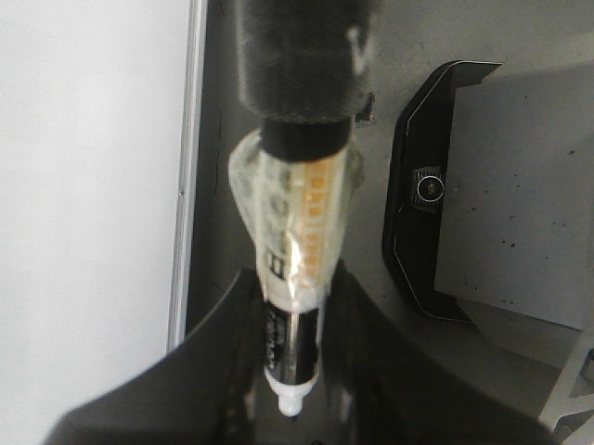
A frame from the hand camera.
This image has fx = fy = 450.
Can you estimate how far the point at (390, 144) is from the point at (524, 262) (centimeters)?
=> about 50.8cm
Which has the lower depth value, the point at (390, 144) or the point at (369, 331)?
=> the point at (369, 331)
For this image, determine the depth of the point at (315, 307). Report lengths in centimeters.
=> about 10.2cm
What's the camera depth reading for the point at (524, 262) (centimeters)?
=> about 58.7cm
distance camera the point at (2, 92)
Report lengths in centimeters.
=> about 28.7cm
